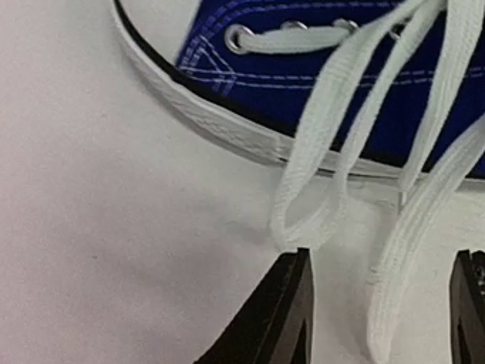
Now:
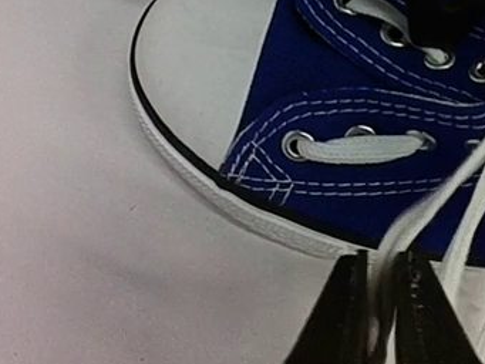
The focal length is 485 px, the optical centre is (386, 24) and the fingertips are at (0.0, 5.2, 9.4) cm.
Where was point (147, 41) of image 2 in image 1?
out of view
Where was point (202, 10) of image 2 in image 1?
out of view
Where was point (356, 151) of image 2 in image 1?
[287, 41]
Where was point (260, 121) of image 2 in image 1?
[209, 17]
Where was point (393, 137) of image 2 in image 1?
[321, 28]
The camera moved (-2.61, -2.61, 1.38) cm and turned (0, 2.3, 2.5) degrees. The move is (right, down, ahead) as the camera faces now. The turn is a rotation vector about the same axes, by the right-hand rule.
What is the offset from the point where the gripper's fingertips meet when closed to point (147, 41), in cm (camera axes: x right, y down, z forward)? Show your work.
Same point in image 1: out of view, so can't triangulate
Depth by eye ≈ 14.3 cm
Right of the camera ≈ -7.7 cm
Down from the camera ≈ 0.6 cm
Offset = (right, down, depth) − fingertips = (-7.7, 0.6, 14.3) − (0.0, 5.2, 9.4) = (-7.7, -4.6, 4.9) cm
Would closing now pinch that exact spot? no
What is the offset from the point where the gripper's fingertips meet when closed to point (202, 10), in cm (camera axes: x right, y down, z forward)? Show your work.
Same point in image 1: out of view, so can't triangulate
Depth by eye ≈ 14.4 cm
Right of the camera ≈ -5.8 cm
Down from the camera ≈ -0.4 cm
Offset = (right, down, depth) − fingertips = (-5.8, -0.4, 14.4) − (0.0, 5.2, 9.4) = (-5.8, -5.6, 5.0) cm
Would closing now pinch that exact spot? no
